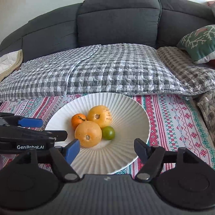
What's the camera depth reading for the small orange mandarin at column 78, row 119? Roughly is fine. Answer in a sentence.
The small orange mandarin at column 78, row 119 is at a depth of 247 mm.

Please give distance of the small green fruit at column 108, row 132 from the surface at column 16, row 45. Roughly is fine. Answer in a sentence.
The small green fruit at column 108, row 132 and the surface at column 16, row 45 are 1311 mm apart.

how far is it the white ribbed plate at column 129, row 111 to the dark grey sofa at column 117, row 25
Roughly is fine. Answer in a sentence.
The straight-line distance between the white ribbed plate at column 129, row 111 and the dark grey sofa at column 117, row 25 is 678 mm.

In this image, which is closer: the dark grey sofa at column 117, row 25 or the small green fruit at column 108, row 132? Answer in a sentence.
Measured from the camera, the closer of the dark grey sofa at column 117, row 25 and the small green fruit at column 108, row 132 is the small green fruit.

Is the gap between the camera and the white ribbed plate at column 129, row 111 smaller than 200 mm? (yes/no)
no

